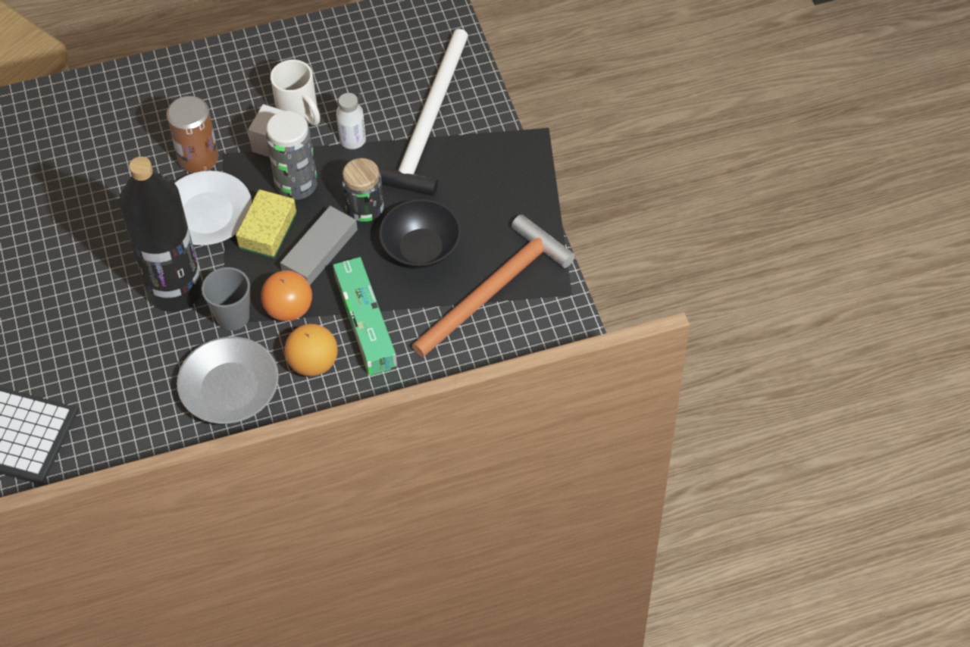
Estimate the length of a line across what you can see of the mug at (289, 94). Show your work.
Actual span ~ 6.5 cm
Edge pixels: (274, 97), (314, 90)
Span in the image = sqrt((314 - 274)**2 + (97 - 90)**2) = 41 px
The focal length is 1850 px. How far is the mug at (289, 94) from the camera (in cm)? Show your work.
Distance from the camera = focal length * actual span / span in the image = 1850 * 6.5 / 41 = 293.3 cm
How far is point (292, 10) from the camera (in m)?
4.329
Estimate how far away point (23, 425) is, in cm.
271.5
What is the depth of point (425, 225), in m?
2.910
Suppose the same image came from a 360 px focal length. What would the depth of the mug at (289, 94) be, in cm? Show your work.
Distance from the camera = focal length * actual span / span in the image = 360 * 6.5 / 41 = 57.1 cm
